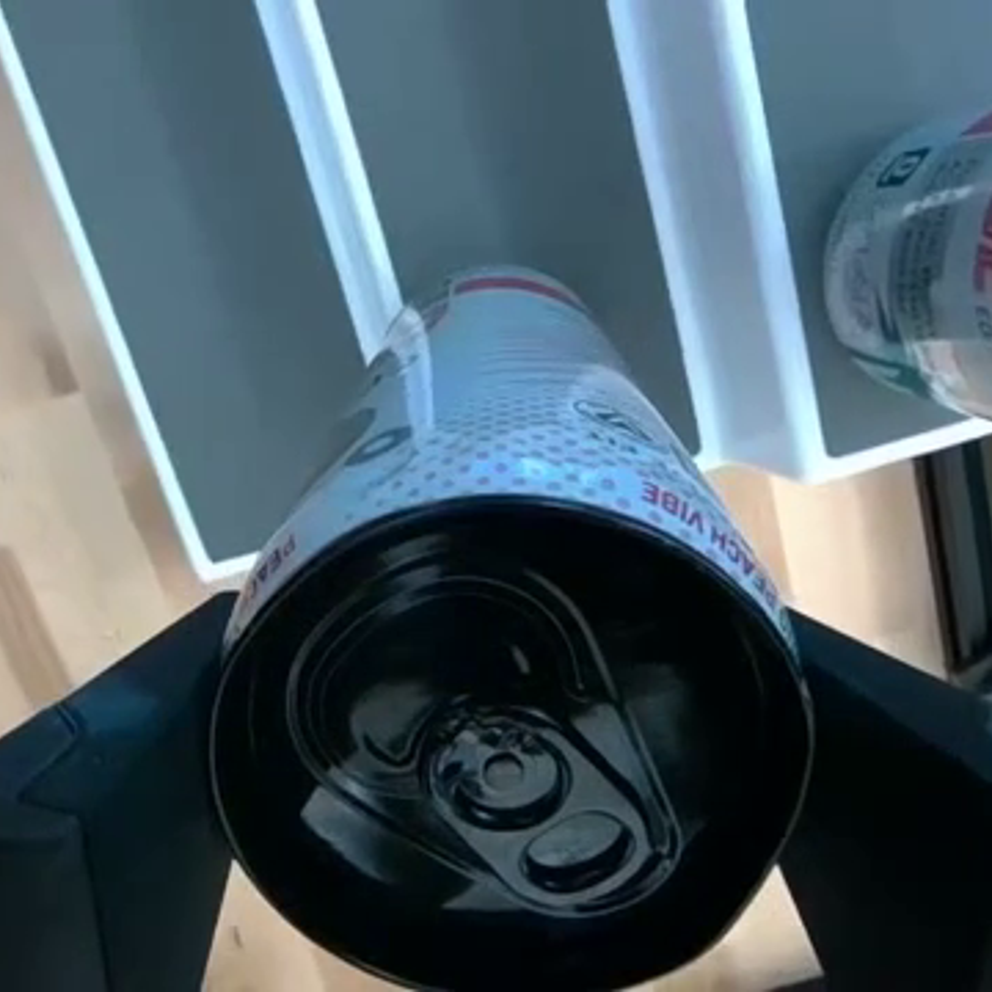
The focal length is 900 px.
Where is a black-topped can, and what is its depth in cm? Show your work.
Pixel: (516, 726)
Edges: (287, 524), (791, 820)
Apparent span = sqrt((791 - 287)**2 + (820 - 524)**2) = 584 px
Real span ~ 5.5 cm
Distance = focal length * real span / apparent span = 900 * 5.5 / 584 = 8.5 cm
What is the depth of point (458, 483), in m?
0.080
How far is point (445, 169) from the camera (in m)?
0.217
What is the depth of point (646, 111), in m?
0.212
